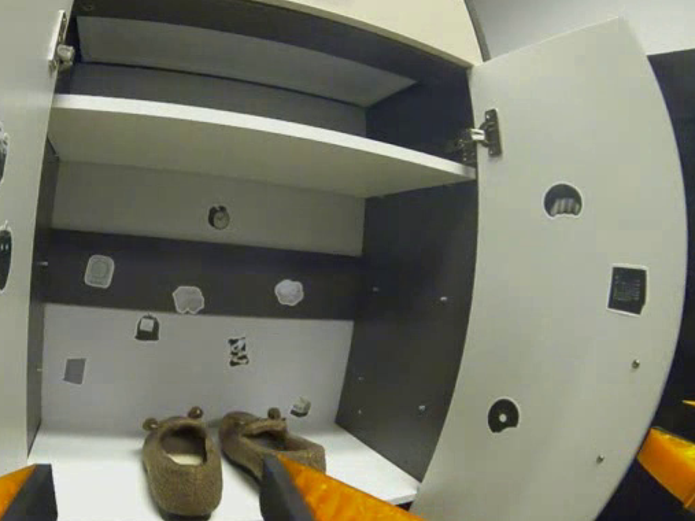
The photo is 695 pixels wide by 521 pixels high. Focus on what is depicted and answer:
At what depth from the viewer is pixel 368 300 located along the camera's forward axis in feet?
2.479

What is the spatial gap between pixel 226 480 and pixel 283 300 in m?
0.334

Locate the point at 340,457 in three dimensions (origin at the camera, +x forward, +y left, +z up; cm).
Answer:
(63.0, -1.5, -34.0)

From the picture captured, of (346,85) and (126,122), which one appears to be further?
(346,85)

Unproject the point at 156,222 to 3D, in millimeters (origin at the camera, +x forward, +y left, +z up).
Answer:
(582, 270, 63)

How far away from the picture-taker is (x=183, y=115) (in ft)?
1.188

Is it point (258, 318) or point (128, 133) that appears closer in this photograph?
point (128, 133)

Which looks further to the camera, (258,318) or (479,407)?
(258,318)

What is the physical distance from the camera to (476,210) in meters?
0.595

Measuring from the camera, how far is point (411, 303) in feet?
2.238

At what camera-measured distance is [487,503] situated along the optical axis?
0.461 metres

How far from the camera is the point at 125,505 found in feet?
1.230

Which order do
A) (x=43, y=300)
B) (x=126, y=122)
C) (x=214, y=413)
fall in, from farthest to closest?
(x=214, y=413) → (x=43, y=300) → (x=126, y=122)

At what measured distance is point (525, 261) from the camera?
19.68 inches

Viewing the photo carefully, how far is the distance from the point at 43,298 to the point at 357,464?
541 millimetres

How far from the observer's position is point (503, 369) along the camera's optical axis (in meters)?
0.502

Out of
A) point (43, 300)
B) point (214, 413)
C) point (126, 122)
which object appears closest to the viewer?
point (126, 122)

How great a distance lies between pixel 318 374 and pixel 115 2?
0.712 meters

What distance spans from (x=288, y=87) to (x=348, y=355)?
53.5 cm

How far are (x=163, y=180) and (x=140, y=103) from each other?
0.261 metres

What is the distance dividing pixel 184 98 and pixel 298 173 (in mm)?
235

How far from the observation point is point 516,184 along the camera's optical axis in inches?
20.41

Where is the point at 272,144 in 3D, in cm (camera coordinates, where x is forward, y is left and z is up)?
(46.3, 7.6, 14.3)
